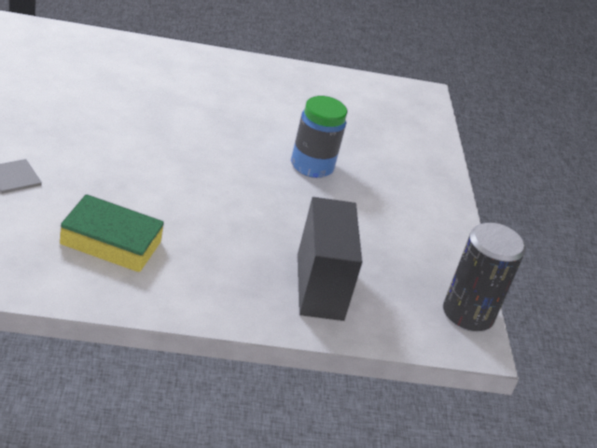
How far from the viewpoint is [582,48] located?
386.2cm

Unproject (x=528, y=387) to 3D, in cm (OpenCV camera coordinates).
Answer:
(53.5, 38.1, 238.9)

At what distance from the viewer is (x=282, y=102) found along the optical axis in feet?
5.076

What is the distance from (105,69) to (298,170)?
13.58 inches

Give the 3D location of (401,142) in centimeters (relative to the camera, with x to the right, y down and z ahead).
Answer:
(15.3, -12.1, 152.5)

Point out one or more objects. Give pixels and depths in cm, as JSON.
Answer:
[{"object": "sponge", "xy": [111, 232], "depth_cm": 119.1}, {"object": "jar", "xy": [319, 136], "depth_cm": 136.2}]

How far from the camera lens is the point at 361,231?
133.8cm

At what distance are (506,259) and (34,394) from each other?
49.39 inches

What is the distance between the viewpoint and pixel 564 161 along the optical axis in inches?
126.19

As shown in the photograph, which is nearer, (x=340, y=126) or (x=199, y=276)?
(x=199, y=276)

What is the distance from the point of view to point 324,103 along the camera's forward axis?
1.374m

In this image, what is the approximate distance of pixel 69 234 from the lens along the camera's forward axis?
46.90 inches

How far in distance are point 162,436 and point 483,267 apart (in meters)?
1.098

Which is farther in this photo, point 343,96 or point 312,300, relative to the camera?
point 343,96

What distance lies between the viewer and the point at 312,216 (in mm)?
1190

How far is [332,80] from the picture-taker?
1.626m

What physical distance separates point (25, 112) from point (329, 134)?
0.416 m

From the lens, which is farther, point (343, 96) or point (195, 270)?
point (343, 96)
